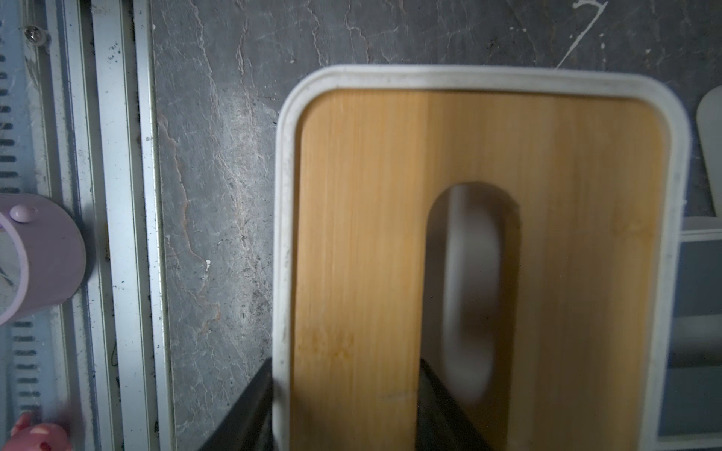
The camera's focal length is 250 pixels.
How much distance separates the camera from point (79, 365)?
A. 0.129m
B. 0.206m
B
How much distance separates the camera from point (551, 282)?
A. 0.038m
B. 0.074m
B
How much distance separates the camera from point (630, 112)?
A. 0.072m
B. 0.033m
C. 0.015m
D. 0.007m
A
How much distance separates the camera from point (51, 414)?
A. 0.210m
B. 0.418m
A
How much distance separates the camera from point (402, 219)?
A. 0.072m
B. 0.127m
A
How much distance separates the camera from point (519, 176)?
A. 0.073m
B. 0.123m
A
